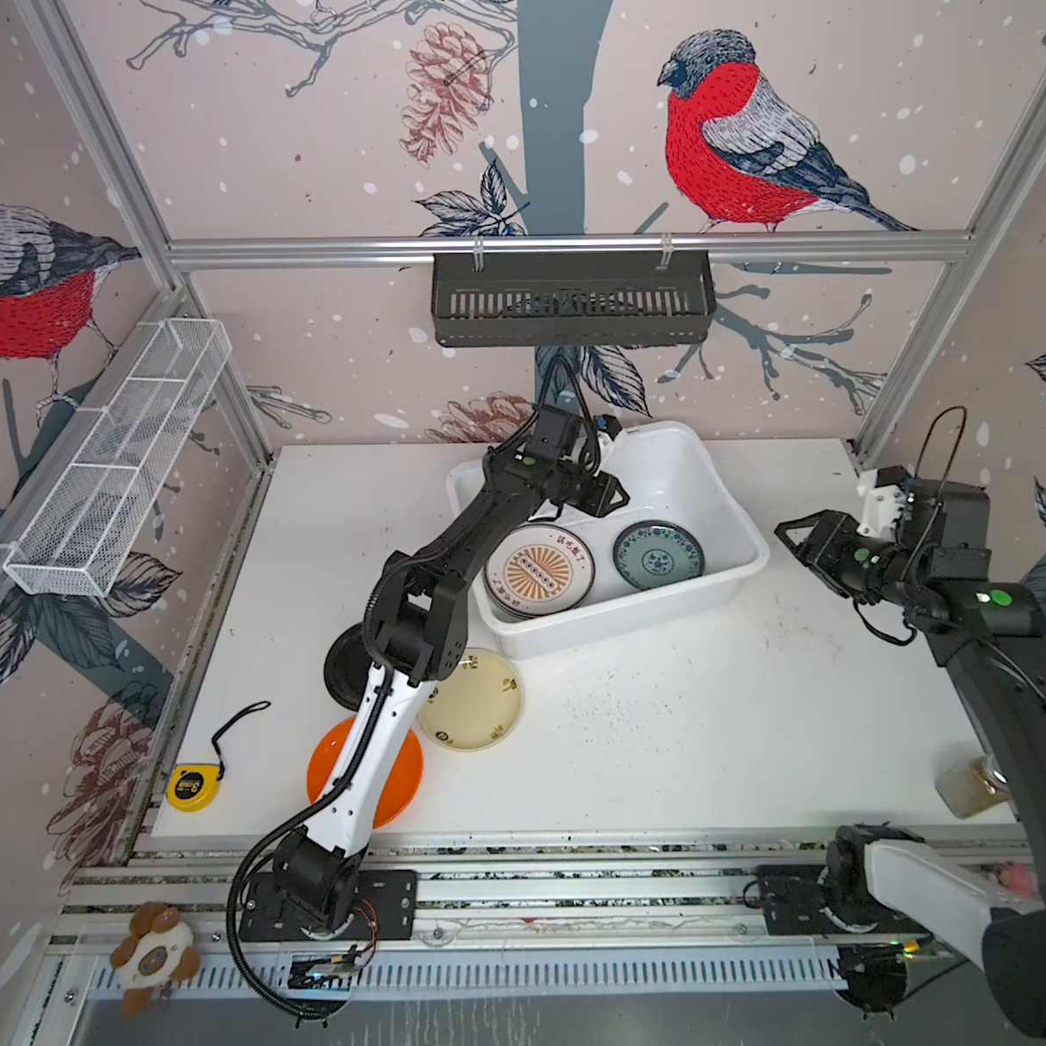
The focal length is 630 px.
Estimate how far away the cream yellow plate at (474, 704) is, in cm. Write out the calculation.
Endpoints: (432, 735), (517, 672)
True size ~ 14.7 cm
Size in the image = sqrt((517 - 432)**2 + (735 - 672)**2) = 106 px
Depth = focal length * true size / size in the image = 630 * 14.7 / 106 = 87.4 cm
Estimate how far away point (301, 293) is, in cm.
101.4
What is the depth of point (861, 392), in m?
1.180
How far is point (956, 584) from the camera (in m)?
0.535
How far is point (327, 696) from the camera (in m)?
0.910
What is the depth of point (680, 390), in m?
1.184
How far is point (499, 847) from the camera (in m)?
0.813
